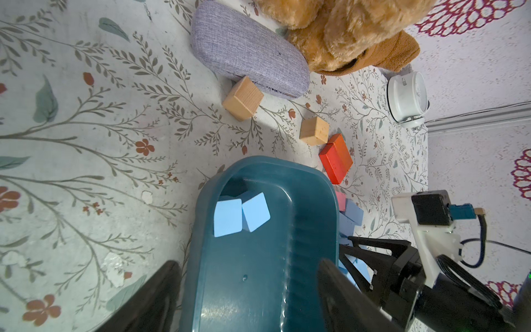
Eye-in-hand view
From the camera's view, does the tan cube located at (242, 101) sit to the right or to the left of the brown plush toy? left
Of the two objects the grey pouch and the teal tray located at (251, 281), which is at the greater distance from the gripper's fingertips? grey pouch
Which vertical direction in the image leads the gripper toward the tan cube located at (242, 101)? up
